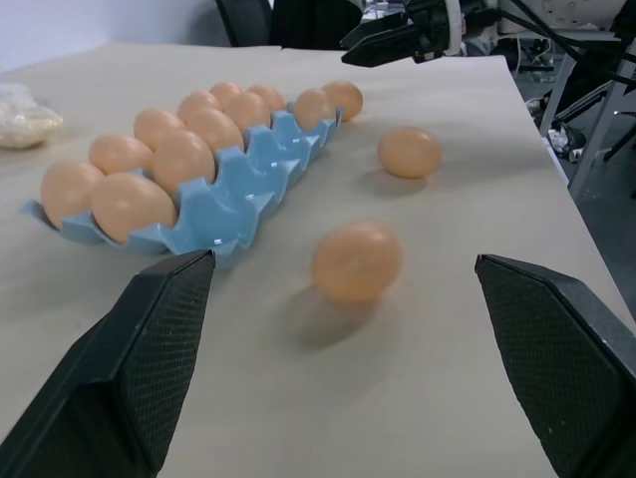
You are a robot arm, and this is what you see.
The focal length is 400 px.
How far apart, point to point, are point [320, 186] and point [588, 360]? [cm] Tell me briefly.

The real-world distance between point [320, 186] and point [588, 360] is approximately 25.2 centimetres.

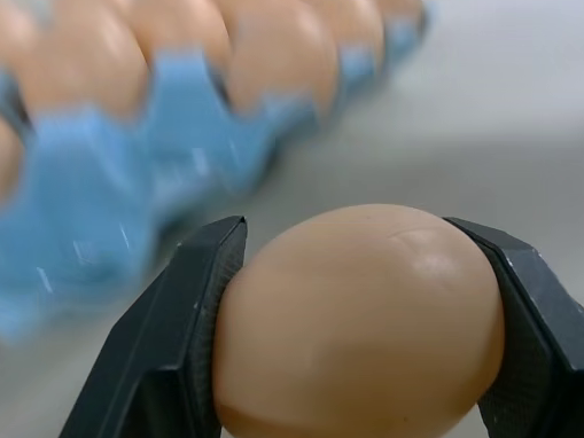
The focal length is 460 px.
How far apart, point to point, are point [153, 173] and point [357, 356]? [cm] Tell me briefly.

The real-world distance between point [153, 173] and point [357, 356] is approximately 9.2 centimetres.

